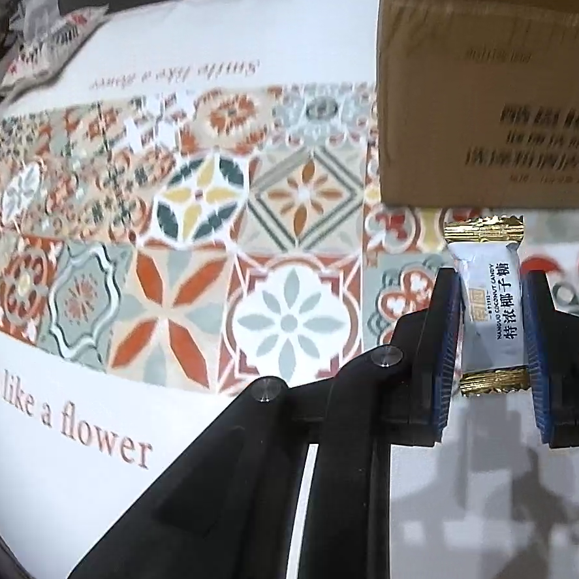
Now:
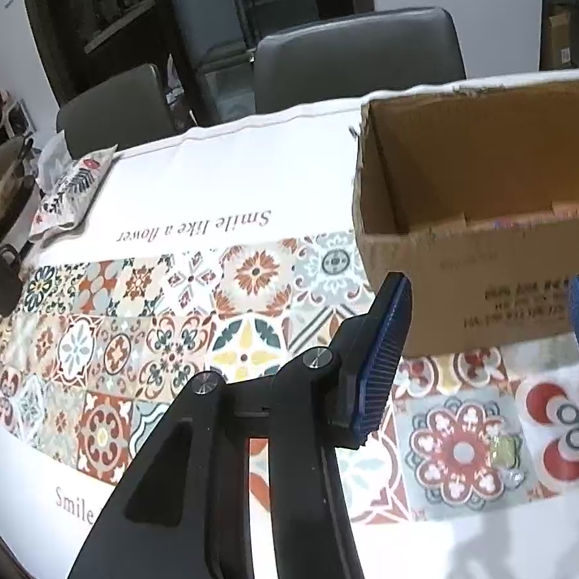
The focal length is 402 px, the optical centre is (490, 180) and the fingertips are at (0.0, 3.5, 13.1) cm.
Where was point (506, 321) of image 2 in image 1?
[512, 167]
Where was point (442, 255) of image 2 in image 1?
[472, 39]
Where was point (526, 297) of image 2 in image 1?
[543, 133]
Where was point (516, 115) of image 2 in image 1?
out of view
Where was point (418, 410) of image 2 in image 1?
[391, 266]
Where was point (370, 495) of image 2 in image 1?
[318, 363]
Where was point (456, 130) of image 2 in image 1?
out of view
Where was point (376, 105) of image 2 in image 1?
out of view
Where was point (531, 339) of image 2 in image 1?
[529, 207]
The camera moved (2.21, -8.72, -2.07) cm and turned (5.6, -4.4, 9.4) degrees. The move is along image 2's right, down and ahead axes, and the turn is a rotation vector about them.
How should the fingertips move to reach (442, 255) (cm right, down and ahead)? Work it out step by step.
In image 1: (472, 39)
Lens distortion: small
Without the rotation = (472, 39) rotated by (-5.6, 4.4, -9.4) degrees = (484, 84)
Shift in y = 84 − 255 = -171 px
Pixels from centre = 84 − 180 = -96 px
Depth = (focal length × move down − pixels from centre × move ahead) / shift = (402 × (-8.72) − (-96) × (-2.07)) / (-171) = (-3505.44 − 198.72) / (-171) = -3704.16 / (-171) = 21.7 cm
Right of the camera = (x − centre x) × depth / focal length = (442 − 490) × 21.7 / 402 = -2.6 cm
Down from the camera = (y − centre y) × depth / focal length = (255 − 180) × 21.7 / 402 = 4.0 cm
From the fingertips = (right, down, depth) − fingertips = (-2.6, 4.0, 21.7) − (0.0, 3.5, 13.1) = (-2.6, 0.5, 8.6) cm
Between the fingers? no
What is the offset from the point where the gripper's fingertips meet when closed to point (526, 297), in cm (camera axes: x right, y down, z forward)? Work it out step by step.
In image 1: (543, 133)
Lens distortion: small
Without the rotation = (543, 133) rotated by (-5.6, 4.4, -9.4) degrees = (569, 161)
Shift in y = 161 − 297 = -136 px
Pixels from centre = 161 − 180 = -19 px
Depth = (focal length × move down − pixels from centre × move ahead) / shift = (402 × (-8.72) − (-19) × (-2.07)) / (-136) = (-3505.44 − 39.33) / (-136) = -3544.77 / (-136) = 26.1 cm
Right of the camera ≈ 2.4 cm
Down from the camera ≈ 7.9 cm
From the fingertips = (right, down, depth) − fingertips = (2.4, 7.9, 26.1) − (0.0, 3.5, 13.1) = (2.4, 4.4, 13.0) cm
Between the fingers? no
